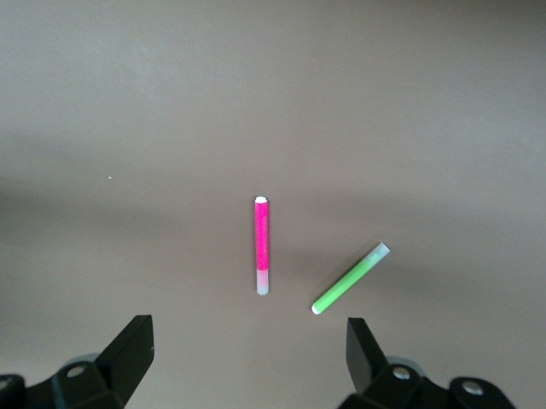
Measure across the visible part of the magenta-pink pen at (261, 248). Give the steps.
Real size ≈ 13.7 cm
Endpoints: (261, 196), (261, 295)
Size in pixels = 295 - 196 = 99 px
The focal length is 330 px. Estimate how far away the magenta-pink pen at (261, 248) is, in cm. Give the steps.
Depth = focal length × real size / size in pixels = 330 × 13.7 / 99 = 45.7 cm
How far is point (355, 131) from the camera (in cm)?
40.4
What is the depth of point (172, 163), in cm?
41.9
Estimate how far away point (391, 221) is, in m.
0.429
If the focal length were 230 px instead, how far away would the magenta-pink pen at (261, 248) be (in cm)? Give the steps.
Depth = focal length × real size / size in pixels = 230 × 13.7 / 99 = 31.8 cm
